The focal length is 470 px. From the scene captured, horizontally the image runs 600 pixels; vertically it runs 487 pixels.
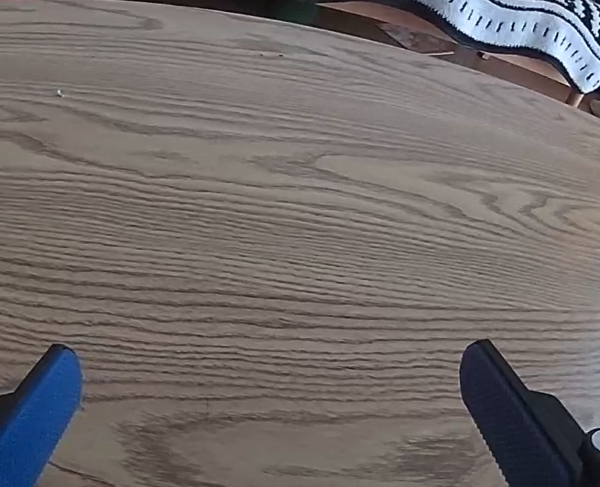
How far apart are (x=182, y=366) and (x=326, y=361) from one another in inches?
2.51

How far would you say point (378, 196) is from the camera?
0.285 meters

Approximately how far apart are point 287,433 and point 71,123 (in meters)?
0.216

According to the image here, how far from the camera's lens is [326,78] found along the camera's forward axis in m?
0.359

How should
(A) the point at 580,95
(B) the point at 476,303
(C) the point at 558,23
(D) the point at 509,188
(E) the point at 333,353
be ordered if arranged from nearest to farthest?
(E) the point at 333,353
(B) the point at 476,303
(D) the point at 509,188
(C) the point at 558,23
(A) the point at 580,95

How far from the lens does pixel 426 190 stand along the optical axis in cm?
30.2

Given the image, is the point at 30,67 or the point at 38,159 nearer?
the point at 38,159

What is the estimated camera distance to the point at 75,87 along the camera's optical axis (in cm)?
27.8

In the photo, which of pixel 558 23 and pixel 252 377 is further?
pixel 558 23

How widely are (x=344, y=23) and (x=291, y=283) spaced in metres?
0.959

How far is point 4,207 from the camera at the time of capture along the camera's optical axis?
8.15 inches

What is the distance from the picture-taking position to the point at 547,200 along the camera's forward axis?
0.341 metres

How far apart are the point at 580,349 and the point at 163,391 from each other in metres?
0.242

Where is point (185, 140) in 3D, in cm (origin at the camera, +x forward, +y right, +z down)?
(27.1, -6.9, -6.1)

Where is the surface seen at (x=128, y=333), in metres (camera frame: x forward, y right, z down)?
(0.188, -0.072, 0.039)

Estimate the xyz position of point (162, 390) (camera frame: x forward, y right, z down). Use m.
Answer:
(0.177, -0.055, 0.060)

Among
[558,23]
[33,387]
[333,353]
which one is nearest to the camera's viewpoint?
[33,387]

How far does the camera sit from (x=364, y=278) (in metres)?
0.242

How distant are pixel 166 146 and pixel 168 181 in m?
0.029

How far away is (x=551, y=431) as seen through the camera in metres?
0.074

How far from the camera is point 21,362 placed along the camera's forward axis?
0.164 meters

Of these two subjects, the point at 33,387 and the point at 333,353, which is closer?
the point at 33,387

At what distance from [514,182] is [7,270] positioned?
34.6 centimetres
